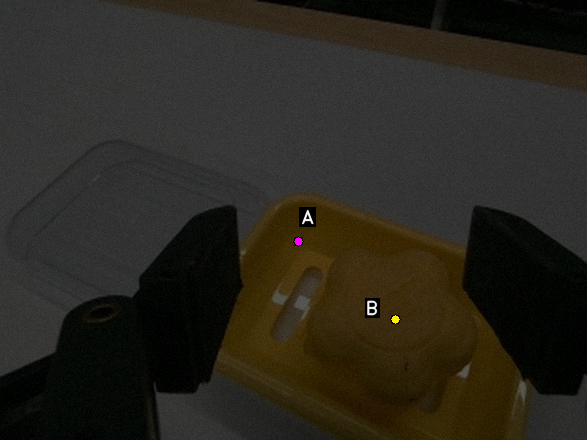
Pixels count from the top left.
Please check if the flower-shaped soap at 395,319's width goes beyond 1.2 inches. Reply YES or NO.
YES
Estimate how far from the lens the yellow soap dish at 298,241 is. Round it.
About 8 inches
